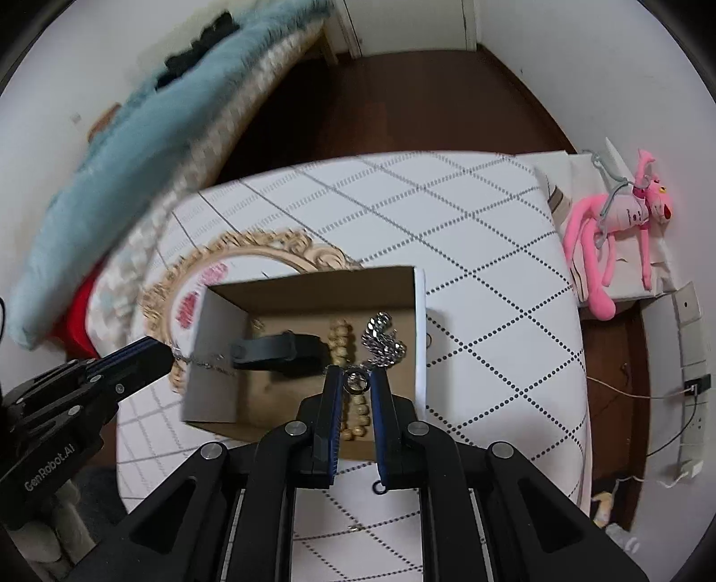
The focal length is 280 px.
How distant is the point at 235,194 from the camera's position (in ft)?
1.181

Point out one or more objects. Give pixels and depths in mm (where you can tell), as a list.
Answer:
- black wristband (278, 353): 198 mm
- silver chain bracelet (383, 342)
- open cardboard box (309, 286): 207 mm
- thin silver chain (204, 360)
- wooden bead bracelet (344, 344)
- small ring (356, 381)

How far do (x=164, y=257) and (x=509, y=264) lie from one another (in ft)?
1.528

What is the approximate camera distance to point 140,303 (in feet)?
1.118

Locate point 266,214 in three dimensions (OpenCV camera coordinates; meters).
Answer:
(-0.112, -0.114, 0.325)

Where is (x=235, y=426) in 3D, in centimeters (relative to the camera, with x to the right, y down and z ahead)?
(-10.8, 11.0, 21.6)

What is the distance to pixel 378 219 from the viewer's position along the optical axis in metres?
0.280

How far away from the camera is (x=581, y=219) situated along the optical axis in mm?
446

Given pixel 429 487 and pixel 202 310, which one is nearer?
pixel 429 487

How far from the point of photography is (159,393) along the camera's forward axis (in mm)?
273

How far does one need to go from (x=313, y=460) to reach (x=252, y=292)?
0.177 m

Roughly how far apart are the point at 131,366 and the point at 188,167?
542 mm

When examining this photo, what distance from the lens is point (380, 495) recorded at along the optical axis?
18.7 cm

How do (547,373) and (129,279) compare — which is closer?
(547,373)

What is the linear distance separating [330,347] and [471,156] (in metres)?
0.280

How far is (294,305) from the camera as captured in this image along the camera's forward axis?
0.797 ft

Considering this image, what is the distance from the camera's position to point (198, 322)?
203 mm

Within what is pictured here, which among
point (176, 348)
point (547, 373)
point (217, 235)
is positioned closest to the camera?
point (547, 373)
